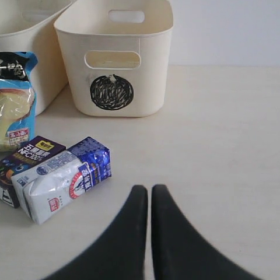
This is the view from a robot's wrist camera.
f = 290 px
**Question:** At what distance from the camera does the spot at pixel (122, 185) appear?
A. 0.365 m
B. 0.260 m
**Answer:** A

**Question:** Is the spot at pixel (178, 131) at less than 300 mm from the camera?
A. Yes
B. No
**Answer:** B

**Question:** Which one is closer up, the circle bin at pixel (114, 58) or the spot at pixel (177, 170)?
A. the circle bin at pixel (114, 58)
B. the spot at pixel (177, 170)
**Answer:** B

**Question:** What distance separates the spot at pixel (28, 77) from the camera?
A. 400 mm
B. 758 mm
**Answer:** A

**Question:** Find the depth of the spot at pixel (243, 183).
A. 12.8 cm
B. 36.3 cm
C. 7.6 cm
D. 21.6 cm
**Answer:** B

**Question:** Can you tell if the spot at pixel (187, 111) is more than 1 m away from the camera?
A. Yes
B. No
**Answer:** B

